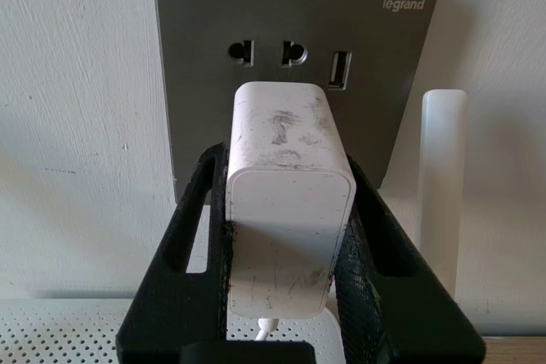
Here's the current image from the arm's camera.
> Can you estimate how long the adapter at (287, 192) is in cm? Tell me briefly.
The longest side of the adapter at (287, 192) is approximately 7.5cm.
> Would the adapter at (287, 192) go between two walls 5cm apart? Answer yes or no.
Yes
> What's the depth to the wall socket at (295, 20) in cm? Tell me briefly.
The range from the camera to the wall socket at (295, 20) is 12.7cm.
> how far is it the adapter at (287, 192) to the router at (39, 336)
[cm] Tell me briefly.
Measured in 3D, the distance from the adapter at (287, 192) to the router at (39, 336) is 16.7cm.
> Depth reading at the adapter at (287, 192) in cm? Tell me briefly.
The adapter at (287, 192) lies at roughly 9.4cm from the camera.
